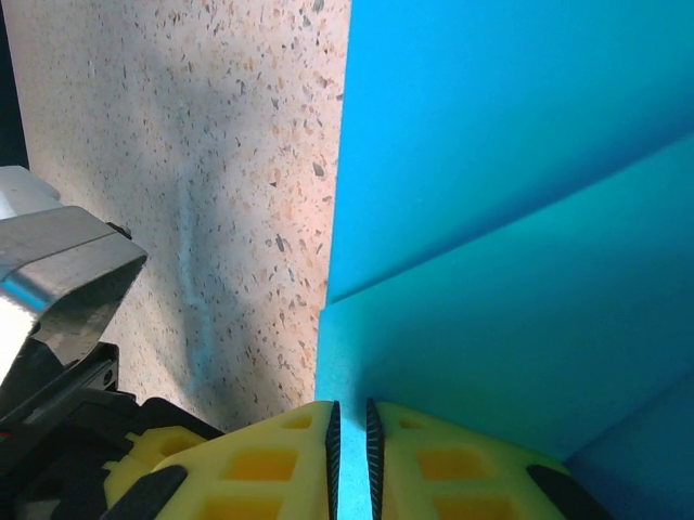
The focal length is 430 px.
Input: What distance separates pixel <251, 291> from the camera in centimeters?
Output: roughly 13.5 cm
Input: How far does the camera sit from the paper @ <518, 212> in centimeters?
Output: roughly 6.5 cm
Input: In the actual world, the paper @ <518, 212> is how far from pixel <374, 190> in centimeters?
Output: roughly 3.0 cm
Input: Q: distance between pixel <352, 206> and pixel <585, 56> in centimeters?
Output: roughly 4.9 cm
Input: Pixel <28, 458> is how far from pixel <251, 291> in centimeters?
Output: roughly 7.3 cm
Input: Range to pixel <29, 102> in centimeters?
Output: roughly 41.4 cm
